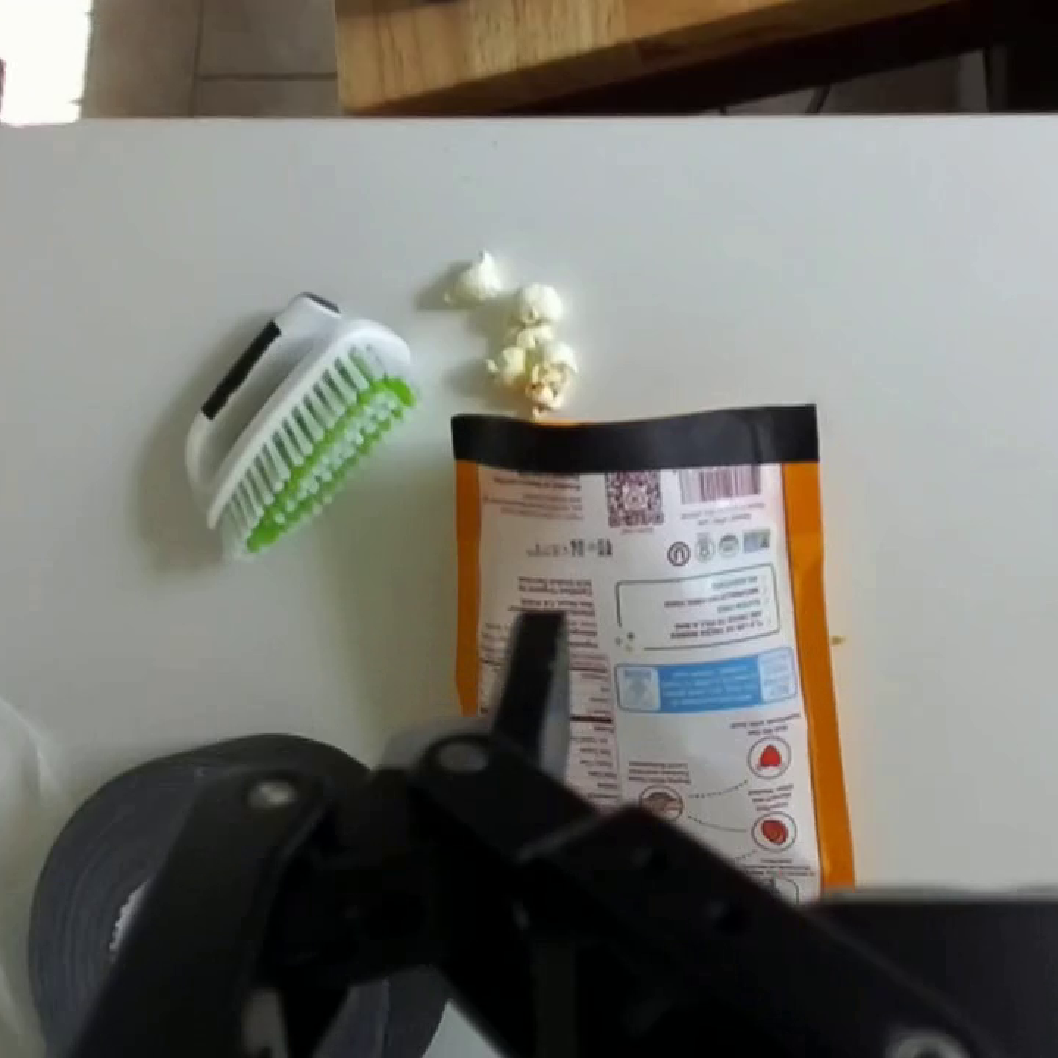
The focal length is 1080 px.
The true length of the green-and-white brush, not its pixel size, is 102mm.
